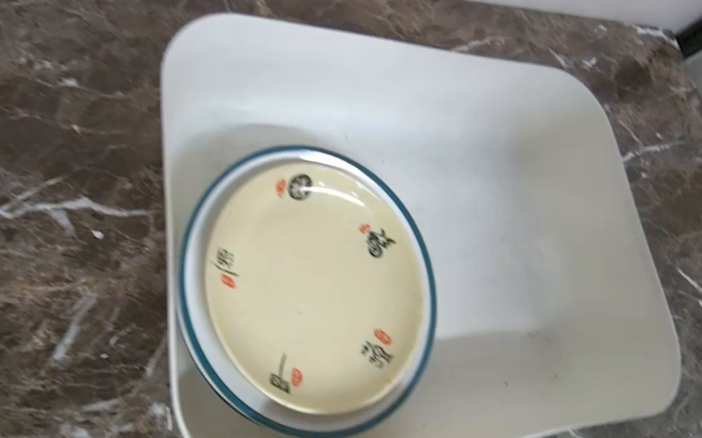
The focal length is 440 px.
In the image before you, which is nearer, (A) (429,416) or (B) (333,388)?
(B) (333,388)

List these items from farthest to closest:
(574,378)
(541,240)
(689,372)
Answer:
(689,372), (541,240), (574,378)

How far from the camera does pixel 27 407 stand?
0.710ft

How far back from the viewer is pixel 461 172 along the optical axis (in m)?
0.423

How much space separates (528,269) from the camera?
42.0cm

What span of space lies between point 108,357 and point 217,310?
75mm

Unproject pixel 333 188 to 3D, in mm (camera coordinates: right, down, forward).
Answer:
(-15, -19, 313)

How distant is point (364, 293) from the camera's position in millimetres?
305

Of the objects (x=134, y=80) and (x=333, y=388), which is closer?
(x=333, y=388)

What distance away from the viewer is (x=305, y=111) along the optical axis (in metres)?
0.363

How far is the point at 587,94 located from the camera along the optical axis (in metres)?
0.410

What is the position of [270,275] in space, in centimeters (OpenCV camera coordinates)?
(-5.3, 3.4, 27.6)

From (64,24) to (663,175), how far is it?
62.7 centimetres

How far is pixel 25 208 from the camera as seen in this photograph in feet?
0.813

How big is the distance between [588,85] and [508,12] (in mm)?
122

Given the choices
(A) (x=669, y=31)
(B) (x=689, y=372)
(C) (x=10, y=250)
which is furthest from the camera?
(A) (x=669, y=31)

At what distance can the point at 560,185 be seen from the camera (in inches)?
16.93

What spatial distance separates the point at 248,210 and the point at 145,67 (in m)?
0.138

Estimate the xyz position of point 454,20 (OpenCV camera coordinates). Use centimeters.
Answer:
(10.2, -19.2, 49.4)

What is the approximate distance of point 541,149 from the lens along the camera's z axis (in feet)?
1.460

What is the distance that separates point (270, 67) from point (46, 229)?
0.183m

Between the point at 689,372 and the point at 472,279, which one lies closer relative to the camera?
the point at 472,279

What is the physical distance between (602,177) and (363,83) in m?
0.212
